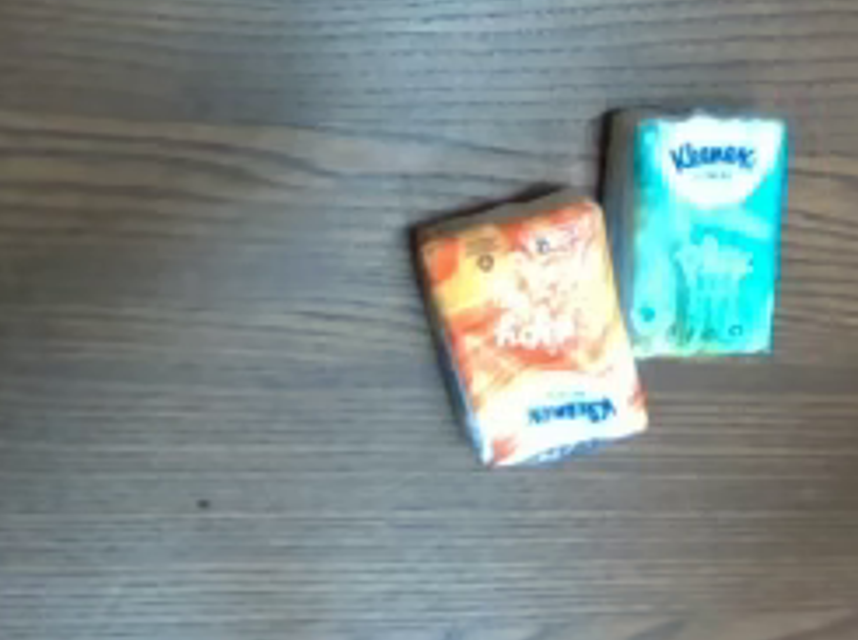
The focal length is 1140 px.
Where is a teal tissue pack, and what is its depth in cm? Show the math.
Location: (691, 166)
Endpoints: (696, 113), (696, 354)
Size in the image = 354 − 113 = 241 px
Actual size ≈ 7.3 cm
Distance = focal length × actual size / size in the image = 1140 × 7.3 / 241 = 34.5 cm
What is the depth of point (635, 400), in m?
0.340
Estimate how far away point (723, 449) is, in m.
0.386
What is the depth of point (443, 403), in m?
0.358
